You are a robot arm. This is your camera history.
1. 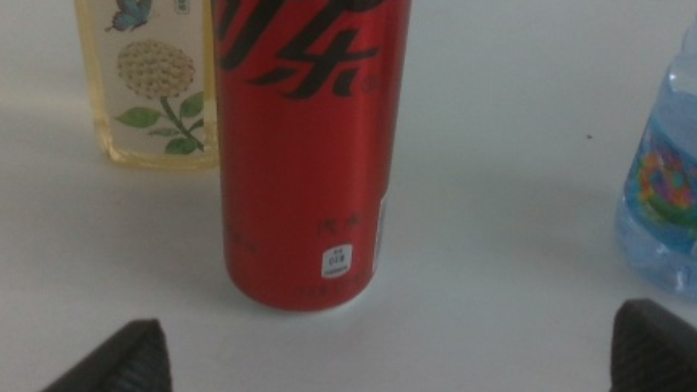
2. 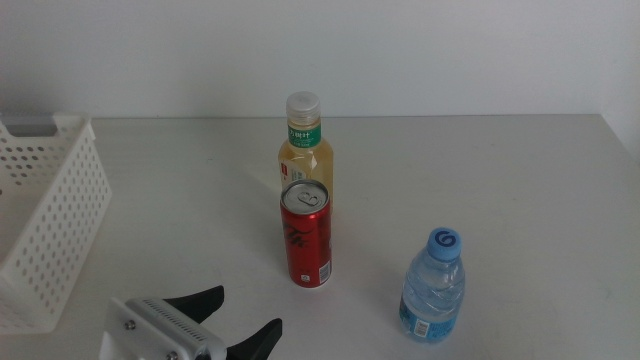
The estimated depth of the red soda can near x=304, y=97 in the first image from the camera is 19.6 centimetres.
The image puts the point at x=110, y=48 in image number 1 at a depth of 27.4 centimetres.
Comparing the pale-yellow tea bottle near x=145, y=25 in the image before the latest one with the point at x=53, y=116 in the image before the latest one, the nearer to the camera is the pale-yellow tea bottle near x=145, y=25 in the image before the latest one.
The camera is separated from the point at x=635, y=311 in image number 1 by 11.0 centimetres.
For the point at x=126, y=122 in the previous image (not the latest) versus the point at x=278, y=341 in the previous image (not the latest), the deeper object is the point at x=126, y=122 in the previous image (not the latest).
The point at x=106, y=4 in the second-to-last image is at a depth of 26.2 centimetres.
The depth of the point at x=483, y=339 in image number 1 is 25.1 centimetres.
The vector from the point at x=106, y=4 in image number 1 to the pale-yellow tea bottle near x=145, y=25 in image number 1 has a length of 1.5 centimetres.
